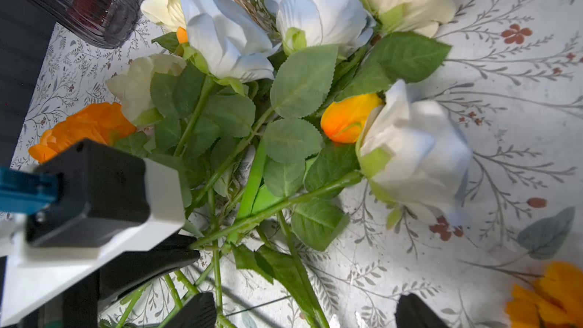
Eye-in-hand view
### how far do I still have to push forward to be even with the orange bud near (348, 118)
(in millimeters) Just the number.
104

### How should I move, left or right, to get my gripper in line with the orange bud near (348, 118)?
right

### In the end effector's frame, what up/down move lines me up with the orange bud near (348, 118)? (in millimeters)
38 up

